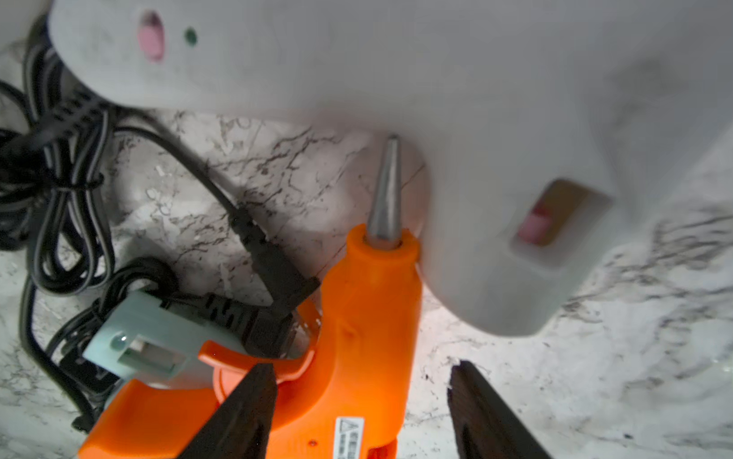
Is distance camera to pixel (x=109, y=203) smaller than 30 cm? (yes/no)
yes
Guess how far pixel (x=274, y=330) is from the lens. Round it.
14 cm
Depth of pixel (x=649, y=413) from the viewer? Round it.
13 cm
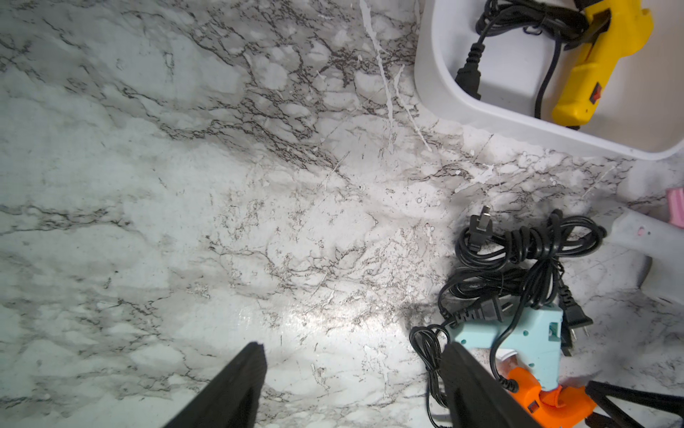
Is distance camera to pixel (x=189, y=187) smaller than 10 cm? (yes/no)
no
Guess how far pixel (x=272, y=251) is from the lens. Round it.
22 cm
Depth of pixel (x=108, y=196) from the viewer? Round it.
20 cm
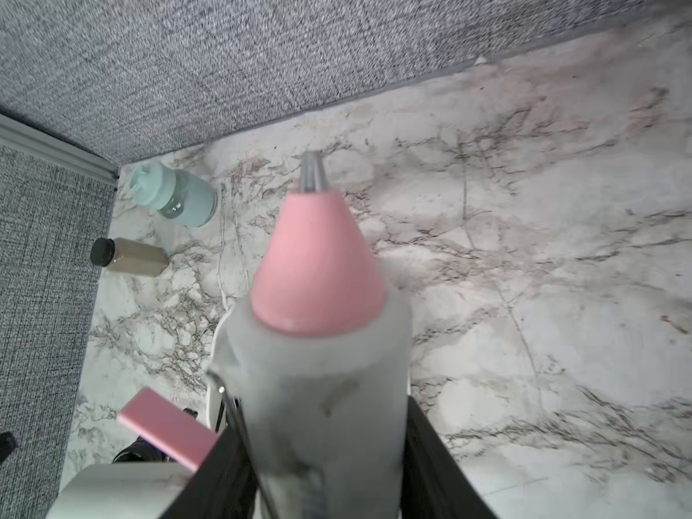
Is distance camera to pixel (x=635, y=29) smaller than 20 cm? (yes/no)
no
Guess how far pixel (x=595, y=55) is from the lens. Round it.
32 cm
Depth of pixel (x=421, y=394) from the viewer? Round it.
32 cm
